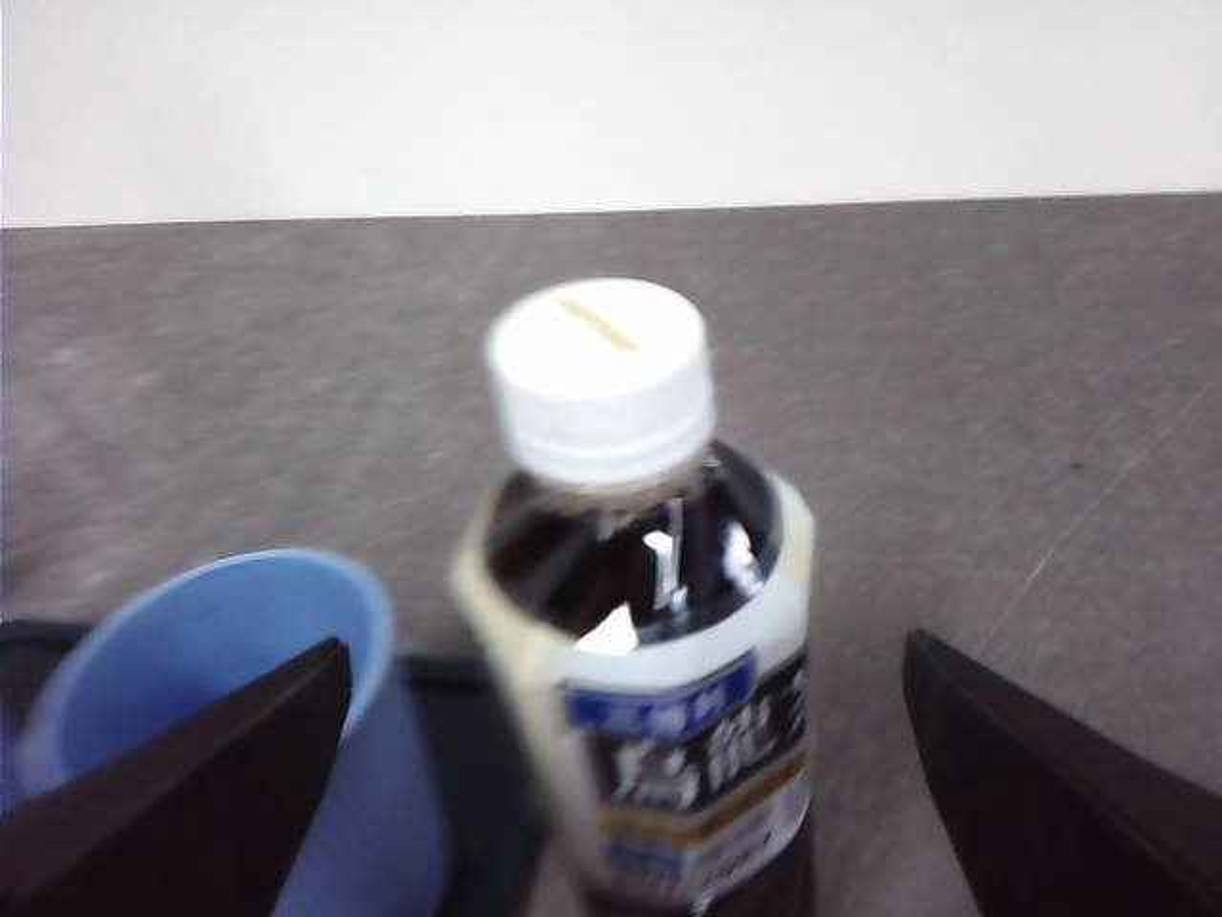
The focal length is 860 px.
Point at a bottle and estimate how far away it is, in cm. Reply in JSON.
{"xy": [631, 577], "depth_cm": 12.5}
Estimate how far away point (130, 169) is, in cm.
66.3
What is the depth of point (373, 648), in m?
0.22
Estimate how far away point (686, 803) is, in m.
0.14
